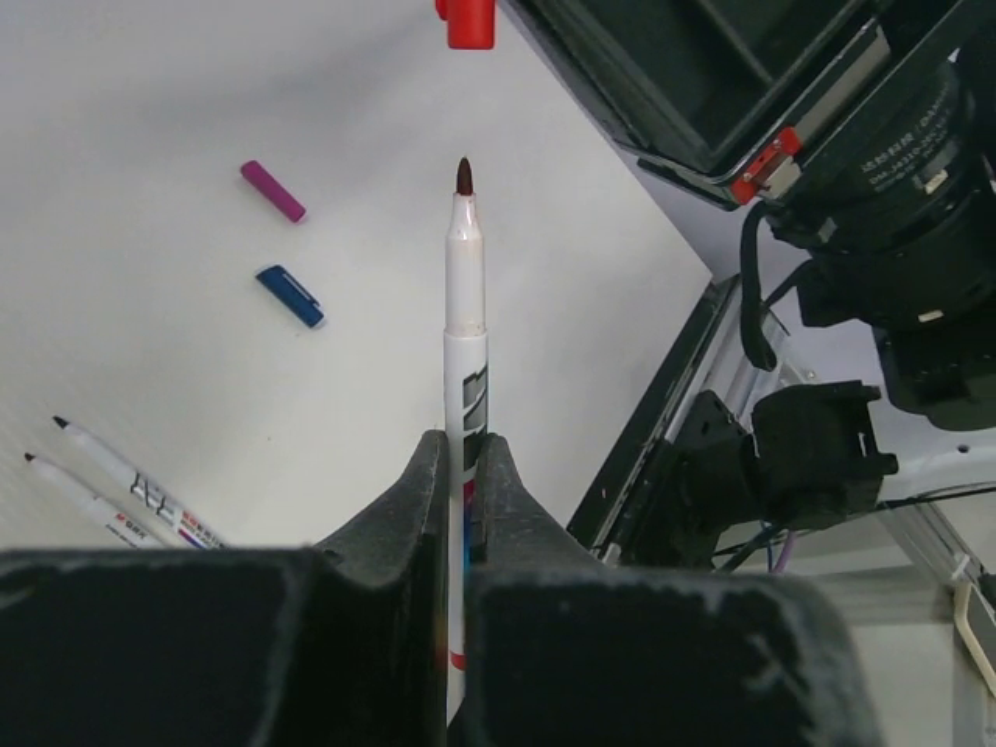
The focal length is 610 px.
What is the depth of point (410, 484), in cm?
10.9
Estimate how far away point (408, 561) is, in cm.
8.0
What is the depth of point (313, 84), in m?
0.416
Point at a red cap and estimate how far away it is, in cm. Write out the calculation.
Pixel: (472, 30)
Endpoints: (448, 24), (494, 24)
Size in pixels = 494 − 448 = 46 px
Physical size ≈ 1.0 cm
Distance from the camera = focal length × physical size / size in pixels = 610 × 1.0 / 46 = 13.3 cm
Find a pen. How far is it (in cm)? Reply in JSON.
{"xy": [167, 509], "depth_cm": 27.2}
